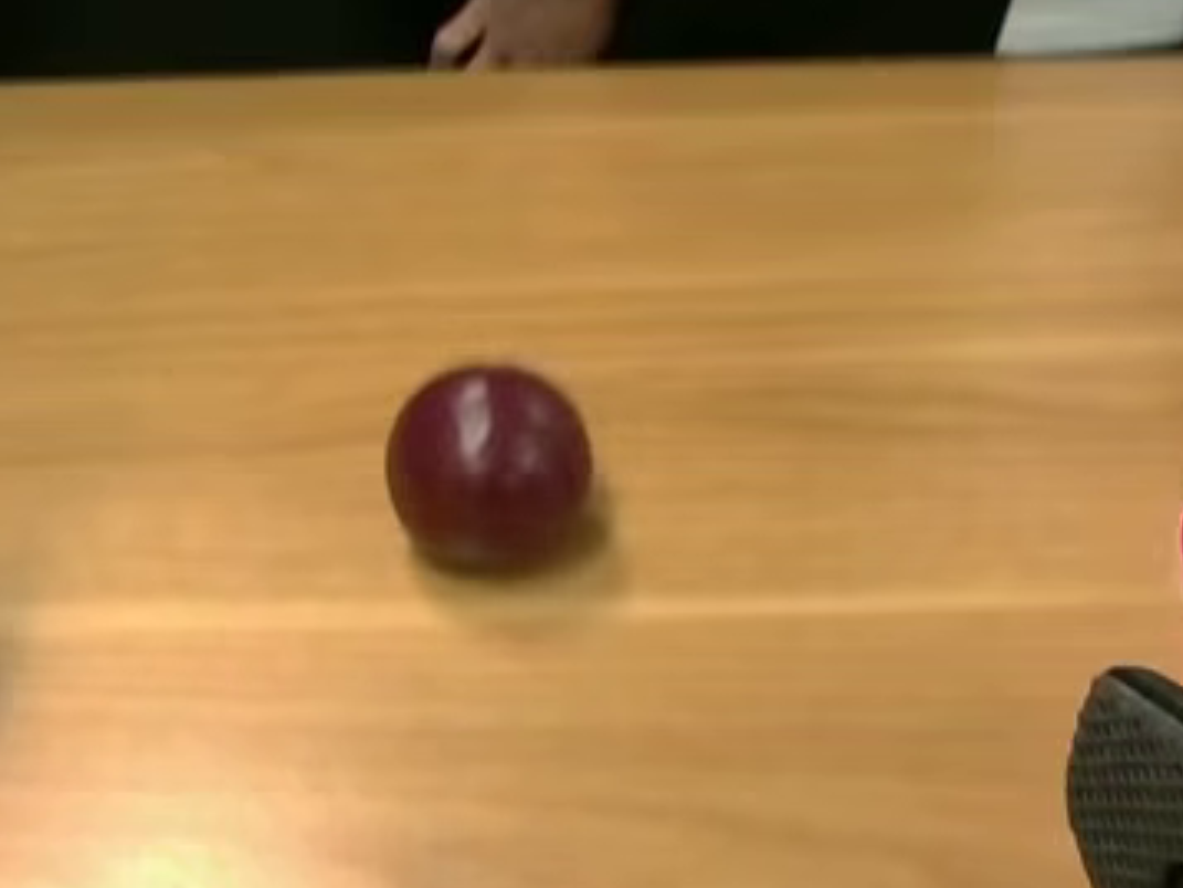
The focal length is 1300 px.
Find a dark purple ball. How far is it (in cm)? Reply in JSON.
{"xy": [485, 448], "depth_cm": 31.5}
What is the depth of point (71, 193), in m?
0.517
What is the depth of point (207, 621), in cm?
32.1
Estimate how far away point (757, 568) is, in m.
0.332
